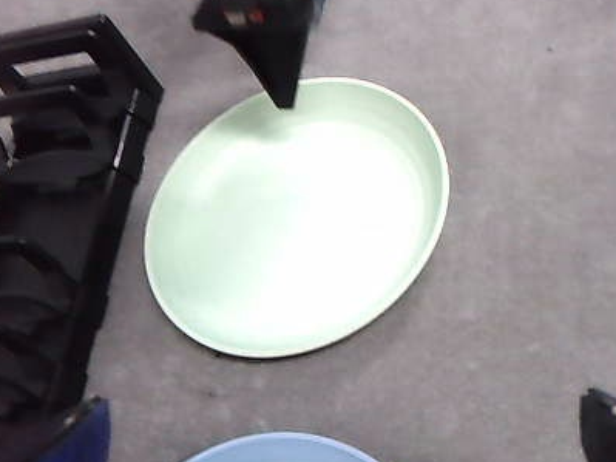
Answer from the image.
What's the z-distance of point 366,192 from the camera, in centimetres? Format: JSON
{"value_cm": 44.8}
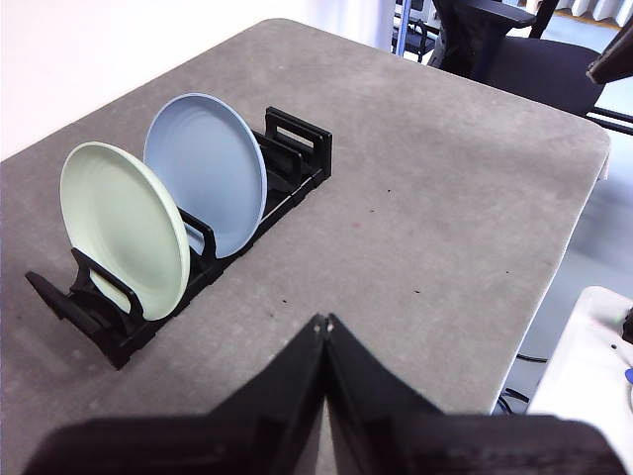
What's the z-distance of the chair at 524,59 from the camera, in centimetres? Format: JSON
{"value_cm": 154.7}
